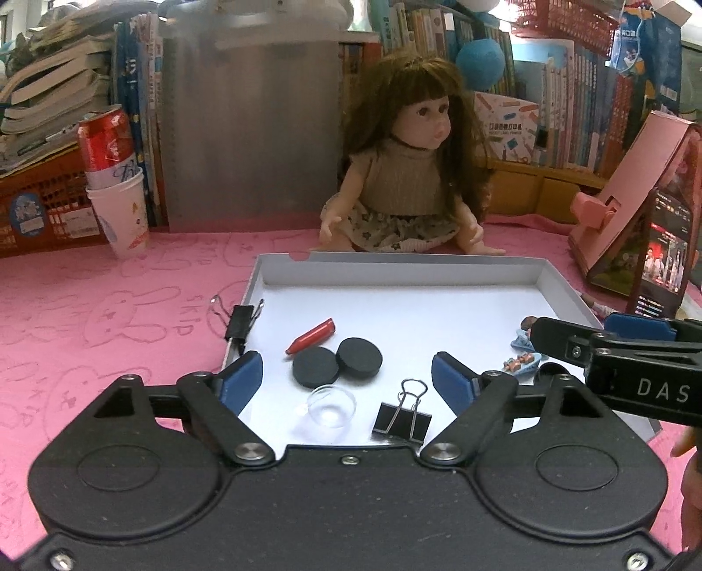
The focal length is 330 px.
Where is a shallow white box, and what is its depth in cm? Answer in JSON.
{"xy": [395, 266], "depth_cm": 30.6}
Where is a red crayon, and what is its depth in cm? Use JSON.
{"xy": [312, 337], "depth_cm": 24.0}
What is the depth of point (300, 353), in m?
0.230
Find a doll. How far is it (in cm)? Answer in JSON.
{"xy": [408, 176], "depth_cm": 34.1}
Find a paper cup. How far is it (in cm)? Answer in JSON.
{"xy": [119, 189], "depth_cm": 29.1}
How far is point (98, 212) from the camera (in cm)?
29.6
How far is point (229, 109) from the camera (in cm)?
34.7
